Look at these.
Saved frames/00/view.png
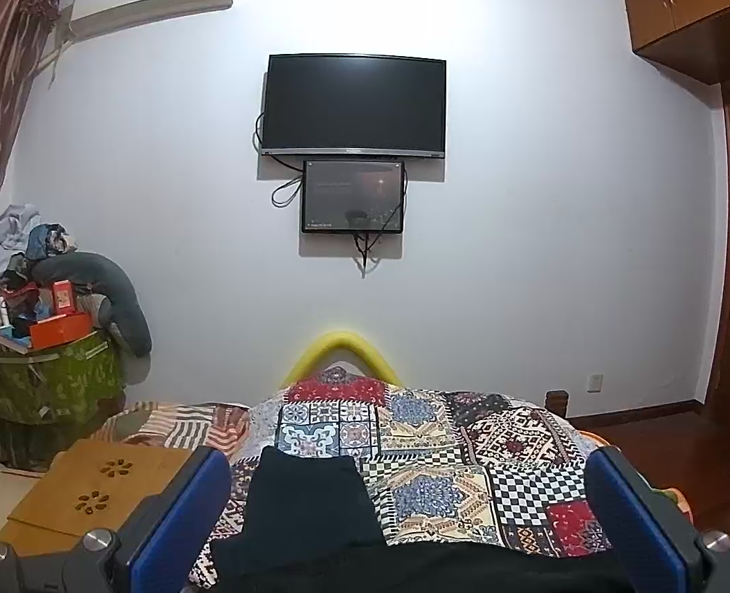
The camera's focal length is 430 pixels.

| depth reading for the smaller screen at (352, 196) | 1.62 meters. |
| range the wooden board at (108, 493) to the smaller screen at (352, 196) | 1.30 meters. |
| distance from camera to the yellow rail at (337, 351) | 1.75 meters. |
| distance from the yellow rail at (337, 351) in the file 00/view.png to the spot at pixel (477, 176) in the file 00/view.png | 0.94 meters. |
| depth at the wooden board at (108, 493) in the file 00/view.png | 0.67 meters. |
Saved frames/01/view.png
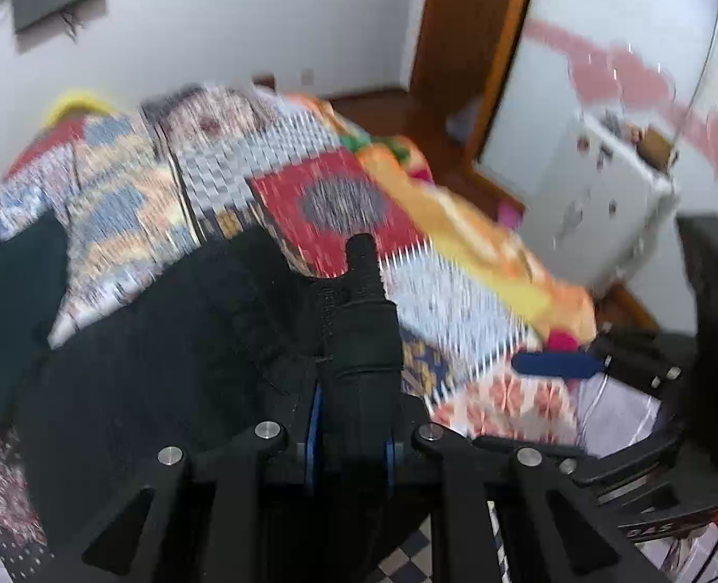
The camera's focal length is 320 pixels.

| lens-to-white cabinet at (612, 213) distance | 0.67 meters. |
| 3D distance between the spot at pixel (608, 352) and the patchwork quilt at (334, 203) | 0.35 meters. |
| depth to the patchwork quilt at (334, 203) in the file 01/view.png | 0.41 meters. |
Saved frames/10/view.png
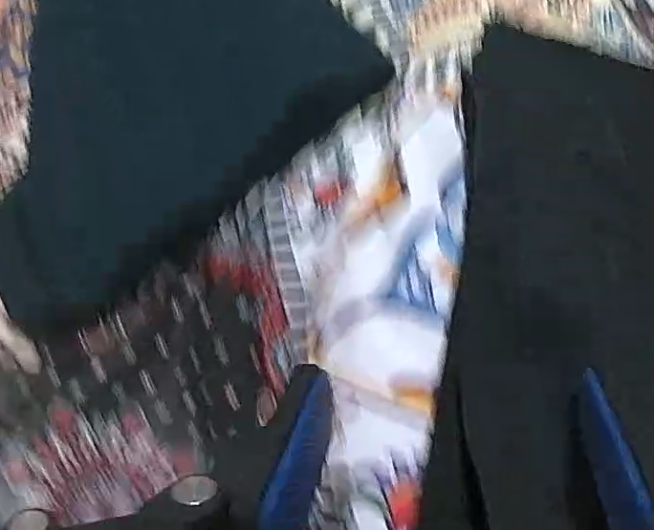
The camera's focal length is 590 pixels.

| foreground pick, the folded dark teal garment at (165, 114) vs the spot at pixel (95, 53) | The folded dark teal garment at (165, 114). |
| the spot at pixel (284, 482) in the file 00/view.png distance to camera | 0.70 meters. |
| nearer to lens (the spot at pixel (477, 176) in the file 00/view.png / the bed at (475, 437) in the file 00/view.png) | The bed at (475, 437) in the file 00/view.png. |
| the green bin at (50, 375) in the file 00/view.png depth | 1.23 meters. |
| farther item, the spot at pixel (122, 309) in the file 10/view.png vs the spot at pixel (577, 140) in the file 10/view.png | The spot at pixel (122, 309) in the file 10/view.png. |
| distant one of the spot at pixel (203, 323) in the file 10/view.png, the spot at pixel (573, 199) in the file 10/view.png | The spot at pixel (203, 323) in the file 10/view.png. |
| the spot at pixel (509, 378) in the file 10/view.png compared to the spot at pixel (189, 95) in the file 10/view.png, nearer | The spot at pixel (509, 378) in the file 10/view.png. |
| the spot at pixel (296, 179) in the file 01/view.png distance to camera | 0.42 meters. |
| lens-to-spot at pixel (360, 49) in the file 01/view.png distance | 1.63 meters. |
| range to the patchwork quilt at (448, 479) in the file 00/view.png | 0.65 meters. |
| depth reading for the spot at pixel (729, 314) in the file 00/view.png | 1.74 meters. |
